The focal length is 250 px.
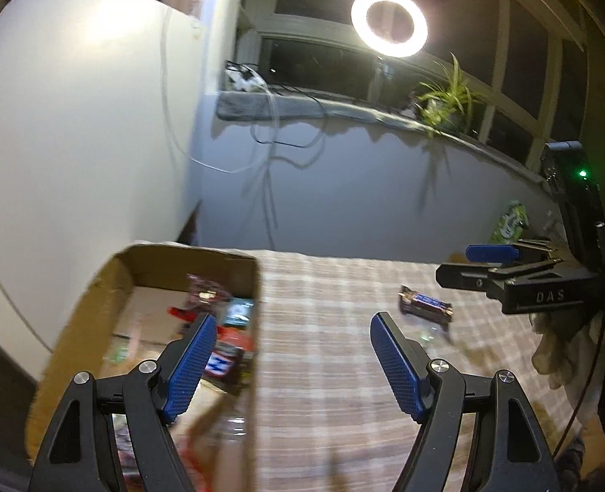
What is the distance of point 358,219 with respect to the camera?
2.583 ft

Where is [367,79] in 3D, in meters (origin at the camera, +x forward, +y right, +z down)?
(1.160, 0.376, -0.937)

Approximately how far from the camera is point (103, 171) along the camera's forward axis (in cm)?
23.5

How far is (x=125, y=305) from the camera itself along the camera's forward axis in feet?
0.748

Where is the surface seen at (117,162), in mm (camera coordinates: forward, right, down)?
(264, -255, -117)

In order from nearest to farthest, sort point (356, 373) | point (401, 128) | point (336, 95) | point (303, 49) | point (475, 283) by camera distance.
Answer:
point (475, 283) < point (356, 373) < point (401, 128) < point (303, 49) < point (336, 95)

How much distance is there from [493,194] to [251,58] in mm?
1300

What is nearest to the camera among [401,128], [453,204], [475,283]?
[475,283]

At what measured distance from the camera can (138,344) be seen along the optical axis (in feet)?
0.653

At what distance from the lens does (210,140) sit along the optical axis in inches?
24.32

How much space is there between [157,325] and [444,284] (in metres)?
0.270

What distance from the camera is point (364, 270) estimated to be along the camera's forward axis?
0.358 metres

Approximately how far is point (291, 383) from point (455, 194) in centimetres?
82.4

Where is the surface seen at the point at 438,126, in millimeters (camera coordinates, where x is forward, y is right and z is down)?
(583, 390, -341)

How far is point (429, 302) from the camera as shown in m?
0.295

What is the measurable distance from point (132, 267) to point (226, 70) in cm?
67.5

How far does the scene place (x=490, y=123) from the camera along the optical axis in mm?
1220

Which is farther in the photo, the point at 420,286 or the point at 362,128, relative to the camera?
the point at 362,128

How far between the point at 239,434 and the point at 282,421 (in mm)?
40

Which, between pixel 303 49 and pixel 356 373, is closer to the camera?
pixel 356 373

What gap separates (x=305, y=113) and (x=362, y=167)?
224mm

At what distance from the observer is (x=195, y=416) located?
0.453 feet

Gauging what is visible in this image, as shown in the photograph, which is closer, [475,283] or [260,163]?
[475,283]
